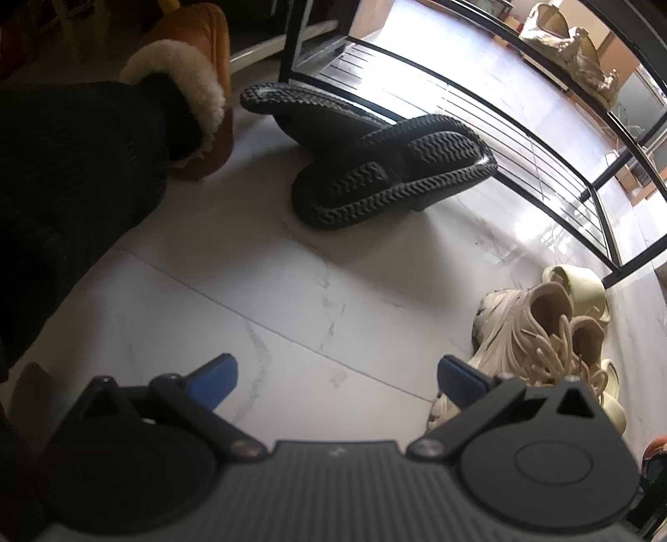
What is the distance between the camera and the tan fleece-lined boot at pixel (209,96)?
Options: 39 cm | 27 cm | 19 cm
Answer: 27 cm
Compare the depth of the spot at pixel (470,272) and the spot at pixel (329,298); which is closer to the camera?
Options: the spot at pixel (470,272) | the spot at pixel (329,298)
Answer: the spot at pixel (329,298)
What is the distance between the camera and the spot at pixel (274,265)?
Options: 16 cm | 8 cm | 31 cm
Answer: 31 cm
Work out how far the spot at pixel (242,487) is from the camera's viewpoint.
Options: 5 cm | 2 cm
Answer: 5 cm
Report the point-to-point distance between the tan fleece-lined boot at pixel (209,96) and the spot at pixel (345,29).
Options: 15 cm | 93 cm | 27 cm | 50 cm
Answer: 50 cm
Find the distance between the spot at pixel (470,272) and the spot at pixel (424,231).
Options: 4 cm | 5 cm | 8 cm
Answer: 8 cm
